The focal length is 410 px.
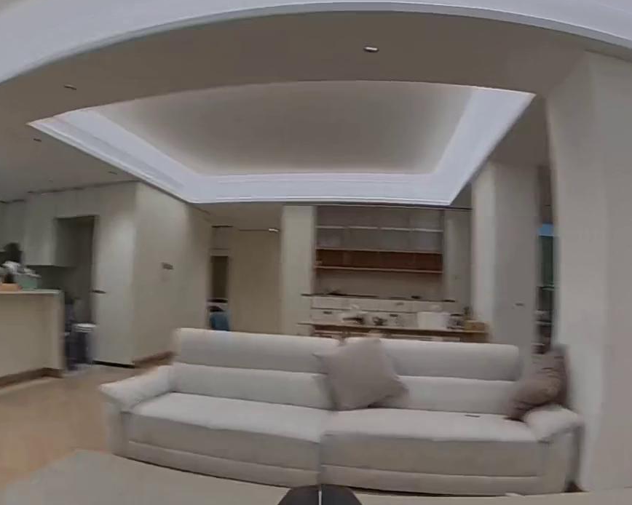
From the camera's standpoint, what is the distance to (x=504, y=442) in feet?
5.658

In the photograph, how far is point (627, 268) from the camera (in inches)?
63.18

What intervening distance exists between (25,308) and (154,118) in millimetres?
2337

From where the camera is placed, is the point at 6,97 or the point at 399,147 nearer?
the point at 6,97

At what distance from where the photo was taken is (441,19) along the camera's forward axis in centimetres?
177.3

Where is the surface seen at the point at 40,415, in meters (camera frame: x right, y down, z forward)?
(-2.204, 1.211, 2.627)

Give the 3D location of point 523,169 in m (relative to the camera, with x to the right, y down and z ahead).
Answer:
(2.009, -0.864, 3.688)

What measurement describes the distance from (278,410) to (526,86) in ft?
8.245

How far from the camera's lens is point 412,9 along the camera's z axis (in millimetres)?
1748

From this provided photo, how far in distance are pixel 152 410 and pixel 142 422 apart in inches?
3.89

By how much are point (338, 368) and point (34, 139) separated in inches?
132.61

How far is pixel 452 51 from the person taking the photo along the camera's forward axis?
2.043 meters

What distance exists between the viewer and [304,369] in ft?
8.275

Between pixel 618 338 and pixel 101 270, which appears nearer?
pixel 618 338

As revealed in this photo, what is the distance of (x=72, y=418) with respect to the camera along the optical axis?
8.797ft

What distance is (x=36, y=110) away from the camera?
2.646 meters

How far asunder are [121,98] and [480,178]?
3527 millimetres

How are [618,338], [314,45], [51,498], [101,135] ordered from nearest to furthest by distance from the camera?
[51,498], [618,338], [314,45], [101,135]

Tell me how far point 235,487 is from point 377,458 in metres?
1.051

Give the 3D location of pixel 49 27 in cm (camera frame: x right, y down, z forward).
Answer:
(-167.8, -150.4, 206.4)

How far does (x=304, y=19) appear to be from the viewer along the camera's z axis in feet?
6.160

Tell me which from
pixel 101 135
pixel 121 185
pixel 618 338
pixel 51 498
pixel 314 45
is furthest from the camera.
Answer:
pixel 121 185

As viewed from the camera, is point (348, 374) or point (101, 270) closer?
point (348, 374)
